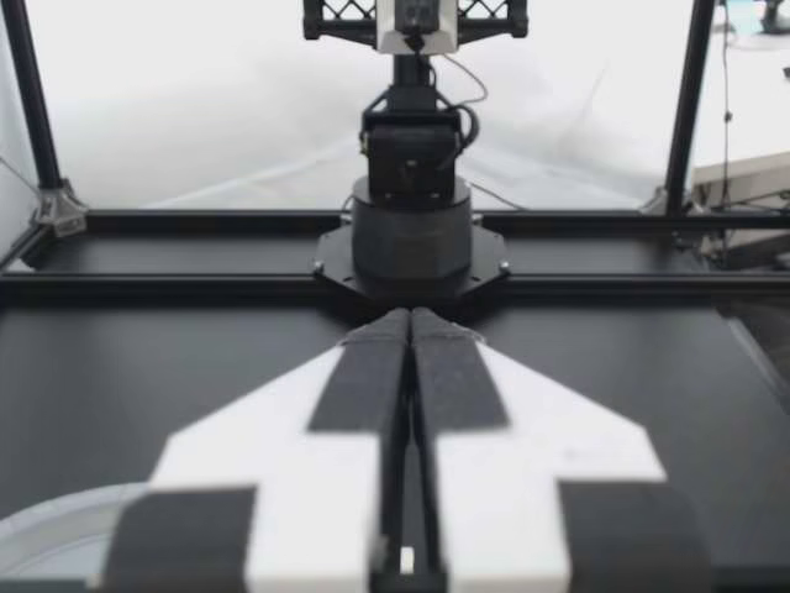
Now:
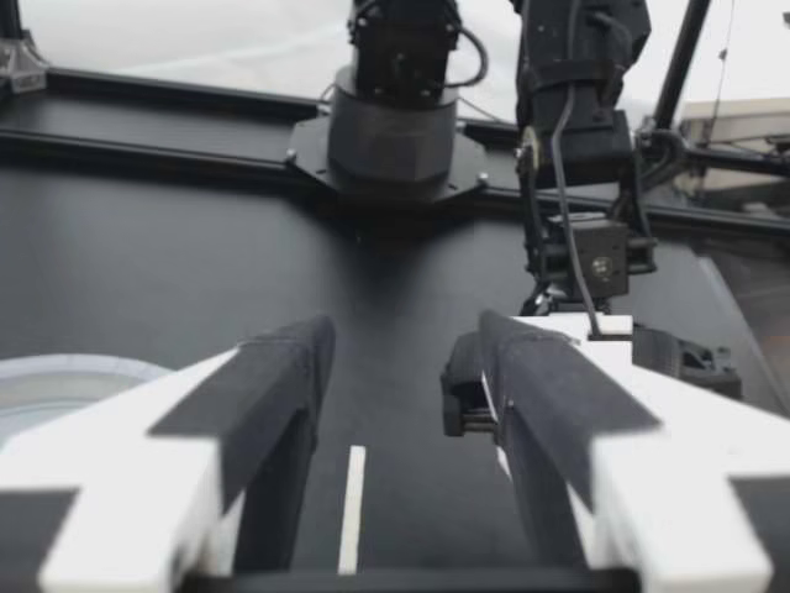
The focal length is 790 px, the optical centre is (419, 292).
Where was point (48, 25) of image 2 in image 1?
[86, 171]
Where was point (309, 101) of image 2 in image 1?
[331, 213]
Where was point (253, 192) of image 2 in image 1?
[286, 305]
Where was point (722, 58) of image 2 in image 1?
[726, 121]
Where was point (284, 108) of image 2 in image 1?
[309, 222]
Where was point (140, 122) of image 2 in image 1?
[175, 252]
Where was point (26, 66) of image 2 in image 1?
[67, 211]
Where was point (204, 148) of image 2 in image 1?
[236, 269]
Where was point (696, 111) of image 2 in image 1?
[707, 175]
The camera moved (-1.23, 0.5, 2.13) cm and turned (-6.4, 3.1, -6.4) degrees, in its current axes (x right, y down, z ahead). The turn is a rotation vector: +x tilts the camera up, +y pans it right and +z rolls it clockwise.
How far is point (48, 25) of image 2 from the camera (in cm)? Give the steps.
In image 1: (86, 171)
Lens distortion: small
Corrected for the turn = (86, 171) rotated by (6.4, -3.1, 6.4) degrees = (46, 33)
Parallax in y = 33 - 25 = 8 px, too small to triangulate
Estimated depth ~ 101.1 cm
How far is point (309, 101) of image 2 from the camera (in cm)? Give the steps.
In image 1: (331, 213)
Lens distortion: small
Corrected for the turn = (331, 213) rotated by (6.4, -3.1, 6.4) degrees = (300, 110)
Parallax in x = 300 - 309 = -9 px, too small to triangulate
Estimated depth ~ 89.3 cm
